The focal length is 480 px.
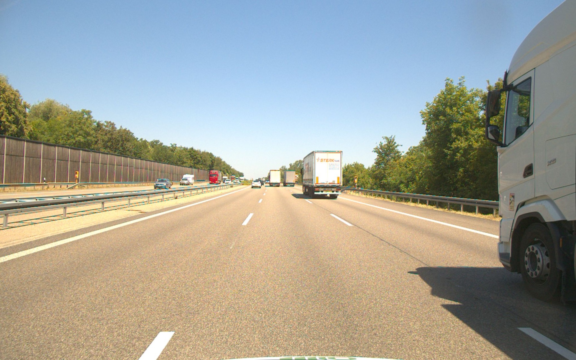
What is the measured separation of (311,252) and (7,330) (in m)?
6.39

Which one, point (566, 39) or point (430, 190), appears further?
point (430, 190)

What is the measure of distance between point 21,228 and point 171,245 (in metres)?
5.80

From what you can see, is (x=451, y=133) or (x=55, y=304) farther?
(x=451, y=133)

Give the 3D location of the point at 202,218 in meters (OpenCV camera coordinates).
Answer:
(-3.60, 1.56, 19.23)

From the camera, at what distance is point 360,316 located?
214 inches

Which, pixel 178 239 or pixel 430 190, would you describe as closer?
pixel 178 239

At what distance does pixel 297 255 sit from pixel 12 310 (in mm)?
5462

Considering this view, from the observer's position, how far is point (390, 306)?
5886 millimetres

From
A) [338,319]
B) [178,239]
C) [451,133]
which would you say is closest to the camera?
[338,319]

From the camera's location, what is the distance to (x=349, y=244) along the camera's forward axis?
1172 cm

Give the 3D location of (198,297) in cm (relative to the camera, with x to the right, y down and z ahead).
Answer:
(-124, 149, 632)

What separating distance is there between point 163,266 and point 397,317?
15.3ft

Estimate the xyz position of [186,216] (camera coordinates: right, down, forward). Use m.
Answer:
(-4.29, 1.53, 19.61)

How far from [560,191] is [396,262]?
3730 mm

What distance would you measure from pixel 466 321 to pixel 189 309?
3.17 m

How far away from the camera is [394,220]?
19.2m

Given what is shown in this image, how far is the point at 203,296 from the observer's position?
251 inches

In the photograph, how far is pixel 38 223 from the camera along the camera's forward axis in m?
15.4

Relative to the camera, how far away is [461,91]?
36.9 metres

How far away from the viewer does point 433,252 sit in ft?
34.4

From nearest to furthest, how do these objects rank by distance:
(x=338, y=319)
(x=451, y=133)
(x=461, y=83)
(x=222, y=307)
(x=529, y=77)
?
1. (x=338, y=319)
2. (x=222, y=307)
3. (x=529, y=77)
4. (x=451, y=133)
5. (x=461, y=83)

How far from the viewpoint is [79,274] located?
7.68 meters
